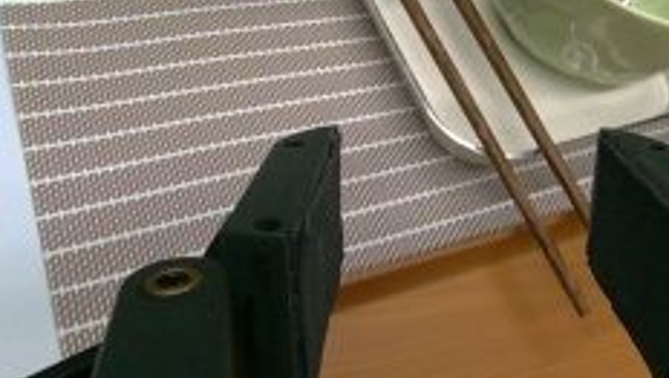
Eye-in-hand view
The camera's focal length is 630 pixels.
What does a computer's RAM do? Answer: It temporarily holds the data and programs the computer is currently using.
Assess if the spot at (220, 339) is at a larger distance from the camera than the chopsticks seen at (488, 44). (Y/N) Answer: N
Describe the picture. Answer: Between a gripper's two black fingers, a pair of brown chopsticks rests across the edge of a white tray holding a green bowl, on a striped placemat over a wooden table.
Estimate how far the spot at (609, 47) lies from the chopsticks seen at (488, 44) in the physical scene. Measure in cm. Round it. Number only. Answer: 5
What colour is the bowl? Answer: Light green
Let me know the depth of the spot at (258, 108). Measure in cm. Round it. Number only. Answer: 24
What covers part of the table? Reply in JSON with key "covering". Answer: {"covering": "striped woven placemat"}
